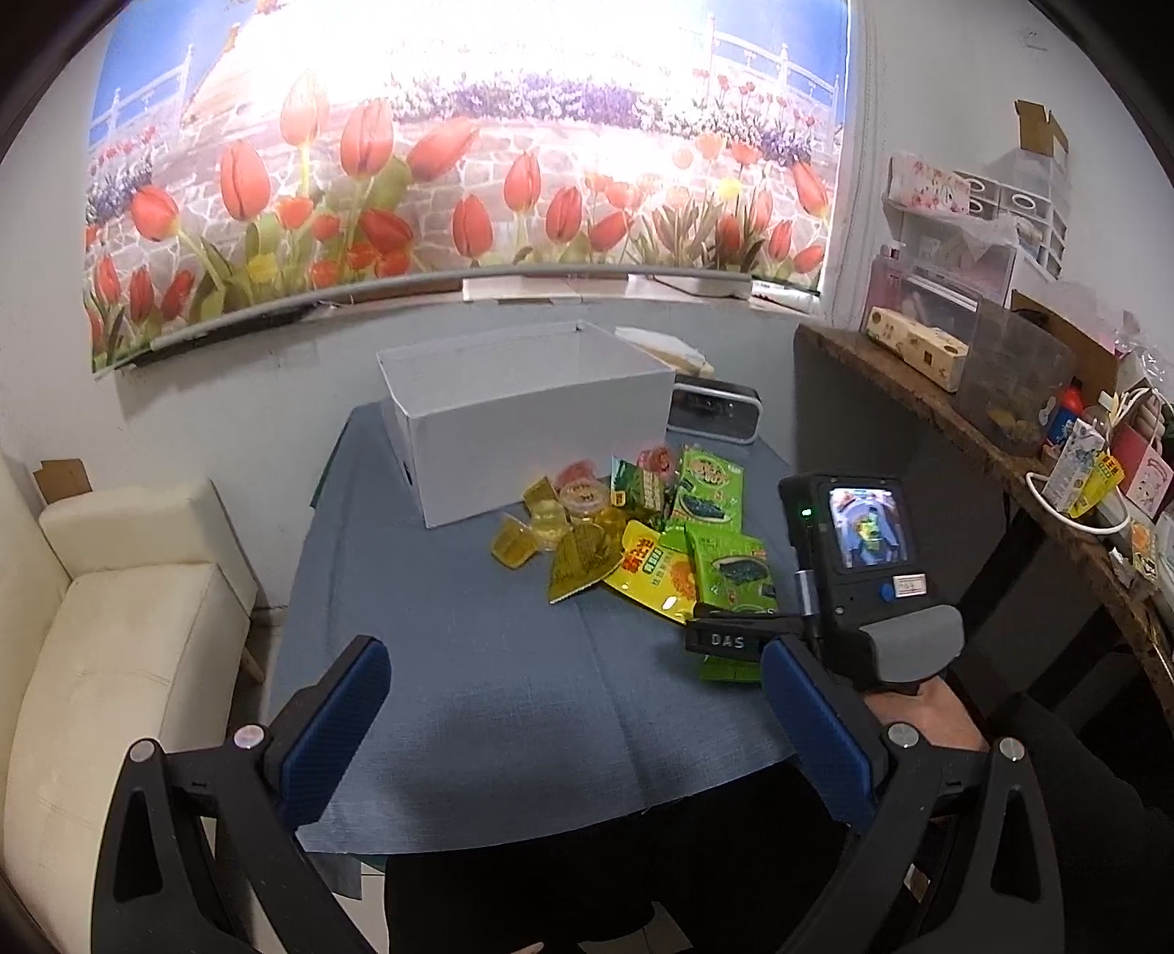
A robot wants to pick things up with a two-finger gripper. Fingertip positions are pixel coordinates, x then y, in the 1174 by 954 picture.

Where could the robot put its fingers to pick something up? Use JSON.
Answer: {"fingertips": [[480, 554], [548, 550]]}

